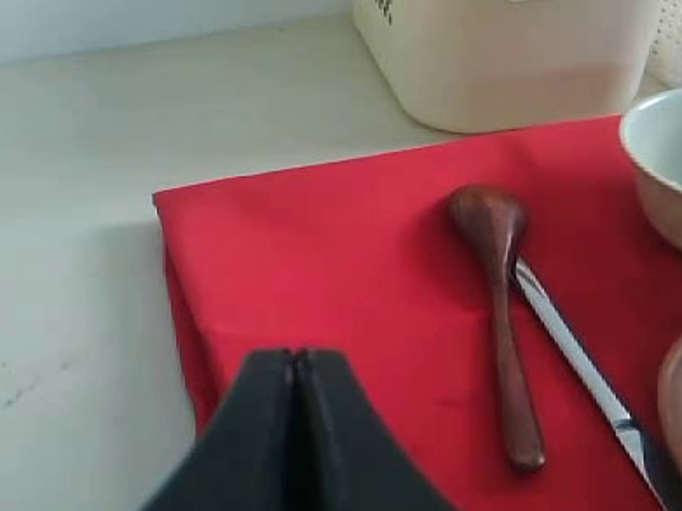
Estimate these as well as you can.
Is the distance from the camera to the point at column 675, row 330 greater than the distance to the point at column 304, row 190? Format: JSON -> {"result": false}
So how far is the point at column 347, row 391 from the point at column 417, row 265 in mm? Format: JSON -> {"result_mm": 326}
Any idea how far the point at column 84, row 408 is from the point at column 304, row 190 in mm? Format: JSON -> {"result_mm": 164}
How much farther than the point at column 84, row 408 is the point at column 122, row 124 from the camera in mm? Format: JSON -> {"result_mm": 193}
